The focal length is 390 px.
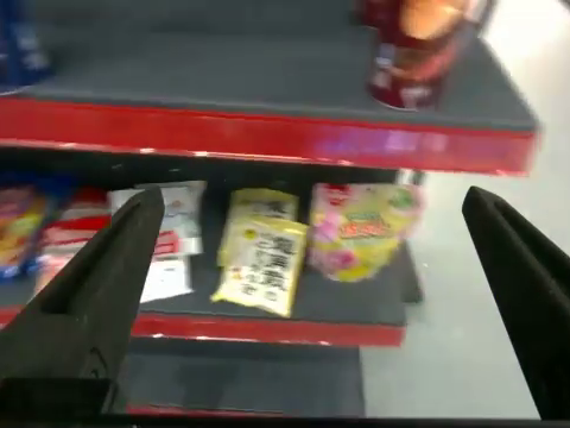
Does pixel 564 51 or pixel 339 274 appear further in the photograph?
pixel 564 51

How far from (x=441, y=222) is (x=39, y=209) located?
142.3cm

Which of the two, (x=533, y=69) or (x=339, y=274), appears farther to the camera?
(x=533, y=69)

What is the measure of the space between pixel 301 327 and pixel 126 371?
0.587 meters

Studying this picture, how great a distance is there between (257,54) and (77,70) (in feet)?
0.578

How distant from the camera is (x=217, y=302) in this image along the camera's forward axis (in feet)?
2.246

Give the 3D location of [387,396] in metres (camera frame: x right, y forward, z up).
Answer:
(0.305, 1.166, -0.544)

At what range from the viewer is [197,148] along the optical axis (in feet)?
1.160

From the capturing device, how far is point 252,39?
437 mm

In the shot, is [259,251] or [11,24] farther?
[259,251]

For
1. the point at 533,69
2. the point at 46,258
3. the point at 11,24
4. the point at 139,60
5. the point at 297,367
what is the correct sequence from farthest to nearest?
the point at 533,69 → the point at 297,367 → the point at 46,258 → the point at 139,60 → the point at 11,24

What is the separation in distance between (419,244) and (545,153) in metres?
1.017

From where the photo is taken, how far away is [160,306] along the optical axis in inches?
26.52

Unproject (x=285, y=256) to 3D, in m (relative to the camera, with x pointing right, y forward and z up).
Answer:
(0.001, 0.741, -0.080)

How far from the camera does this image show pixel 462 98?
1.238 feet

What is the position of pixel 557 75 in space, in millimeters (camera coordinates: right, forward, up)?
(1702, 2452, 865)

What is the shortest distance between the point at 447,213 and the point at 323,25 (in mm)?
1370

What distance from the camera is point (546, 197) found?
1834mm

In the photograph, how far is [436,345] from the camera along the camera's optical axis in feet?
4.209

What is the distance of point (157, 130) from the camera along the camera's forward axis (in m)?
0.346

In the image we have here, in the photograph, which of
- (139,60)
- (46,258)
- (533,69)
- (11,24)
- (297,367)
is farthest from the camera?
(533,69)

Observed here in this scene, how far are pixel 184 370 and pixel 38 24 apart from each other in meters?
0.862

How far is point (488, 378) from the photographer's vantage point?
122.9cm
